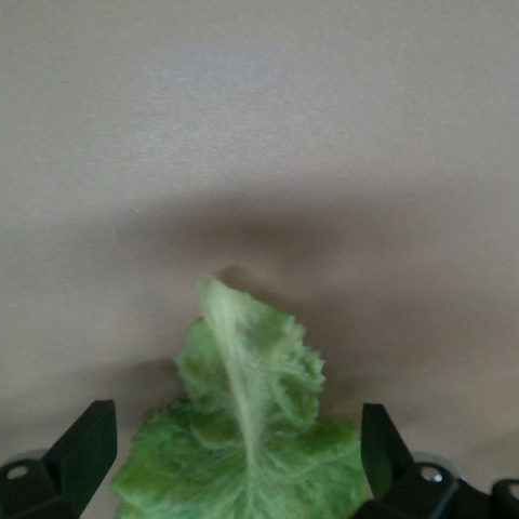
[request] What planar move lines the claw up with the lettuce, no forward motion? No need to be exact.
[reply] The alignment correction needed for the lettuce in the gripper's own frame is 0.00 m to the left and 0.02 m down.
